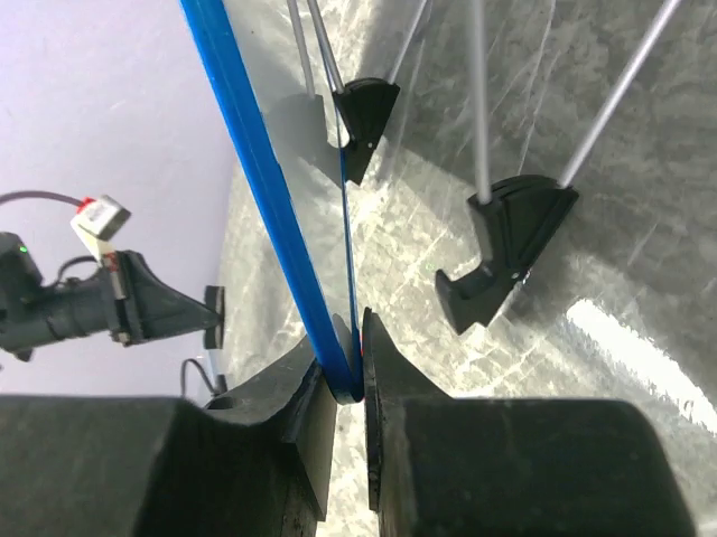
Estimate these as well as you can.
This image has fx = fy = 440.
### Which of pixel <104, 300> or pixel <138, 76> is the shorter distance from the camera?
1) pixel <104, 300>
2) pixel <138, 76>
1

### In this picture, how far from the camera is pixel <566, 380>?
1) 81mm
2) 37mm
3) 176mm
3

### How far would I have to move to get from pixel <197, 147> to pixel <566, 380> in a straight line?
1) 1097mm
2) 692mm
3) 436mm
2

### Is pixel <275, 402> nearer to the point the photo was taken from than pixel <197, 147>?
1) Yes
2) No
1

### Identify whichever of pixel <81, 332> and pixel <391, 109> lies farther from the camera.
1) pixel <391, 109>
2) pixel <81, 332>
2

